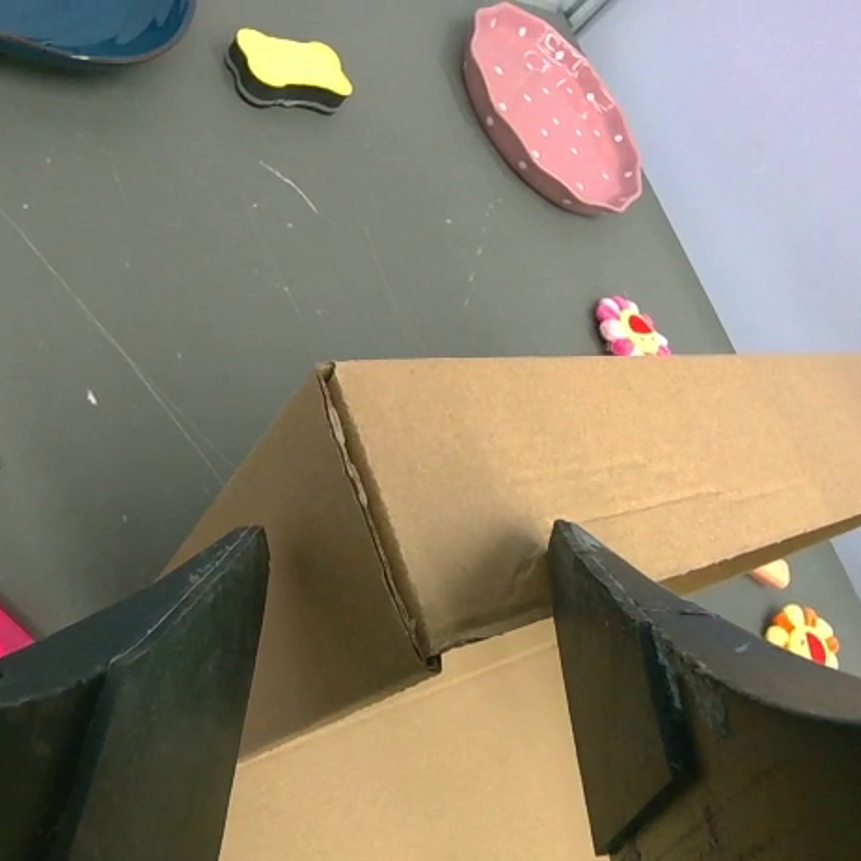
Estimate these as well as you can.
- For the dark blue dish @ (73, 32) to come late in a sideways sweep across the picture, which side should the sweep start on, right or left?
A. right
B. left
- A
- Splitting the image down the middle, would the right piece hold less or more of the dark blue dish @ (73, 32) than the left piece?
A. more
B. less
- B
